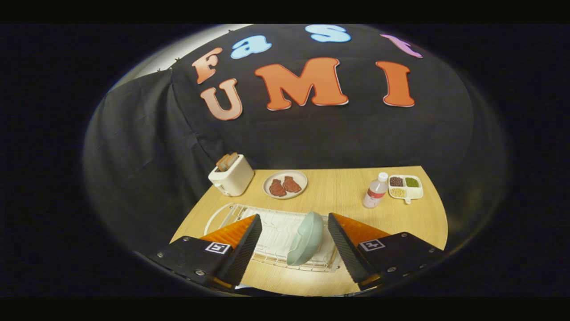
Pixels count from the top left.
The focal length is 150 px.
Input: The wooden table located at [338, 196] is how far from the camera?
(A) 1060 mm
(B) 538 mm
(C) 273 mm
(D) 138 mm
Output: B
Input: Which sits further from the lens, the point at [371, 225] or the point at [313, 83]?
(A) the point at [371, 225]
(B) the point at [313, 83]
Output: B
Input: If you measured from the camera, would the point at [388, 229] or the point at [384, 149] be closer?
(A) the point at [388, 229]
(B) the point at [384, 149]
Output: A
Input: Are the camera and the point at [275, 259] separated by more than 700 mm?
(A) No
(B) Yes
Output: A
